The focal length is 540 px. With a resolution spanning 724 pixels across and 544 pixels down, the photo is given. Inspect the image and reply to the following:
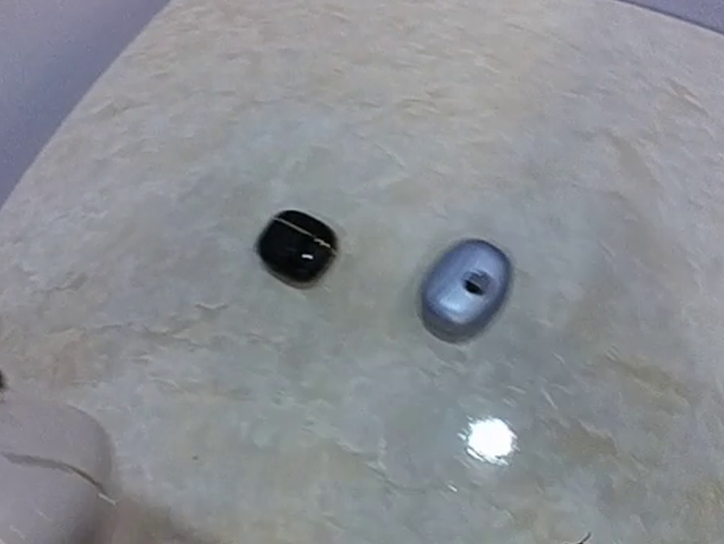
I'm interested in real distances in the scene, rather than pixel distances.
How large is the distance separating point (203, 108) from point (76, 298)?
20.7 cm

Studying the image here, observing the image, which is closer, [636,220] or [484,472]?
[484,472]

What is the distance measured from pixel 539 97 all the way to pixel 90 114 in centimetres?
45.3

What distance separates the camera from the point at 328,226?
0.369m

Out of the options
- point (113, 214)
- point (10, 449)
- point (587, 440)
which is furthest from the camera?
point (113, 214)

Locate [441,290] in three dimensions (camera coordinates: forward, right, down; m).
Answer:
(0.323, 0.048, 0.011)

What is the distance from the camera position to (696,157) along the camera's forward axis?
0.359 m

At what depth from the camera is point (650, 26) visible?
1.426 feet

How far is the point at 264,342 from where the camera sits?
35.5cm

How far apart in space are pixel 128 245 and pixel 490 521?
0.343 meters

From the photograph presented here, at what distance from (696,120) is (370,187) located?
27.7 centimetres

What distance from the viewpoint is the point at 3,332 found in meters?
0.409

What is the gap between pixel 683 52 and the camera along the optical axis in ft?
1.353

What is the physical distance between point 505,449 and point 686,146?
0.278 m

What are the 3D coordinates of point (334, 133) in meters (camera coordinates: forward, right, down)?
(0.430, -0.023, -0.112)

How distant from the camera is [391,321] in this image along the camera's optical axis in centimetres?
34.5

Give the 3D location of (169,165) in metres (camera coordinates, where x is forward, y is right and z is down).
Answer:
(0.453, -0.170, -0.095)

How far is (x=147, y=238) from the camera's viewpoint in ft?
1.374

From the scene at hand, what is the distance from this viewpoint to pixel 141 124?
490mm

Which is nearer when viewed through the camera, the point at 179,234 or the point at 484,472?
the point at 484,472

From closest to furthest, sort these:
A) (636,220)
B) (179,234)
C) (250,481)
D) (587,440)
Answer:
1. (587,440)
2. (250,481)
3. (636,220)
4. (179,234)

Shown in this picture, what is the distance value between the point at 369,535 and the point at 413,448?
5.8cm

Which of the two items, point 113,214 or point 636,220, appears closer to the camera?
point 636,220
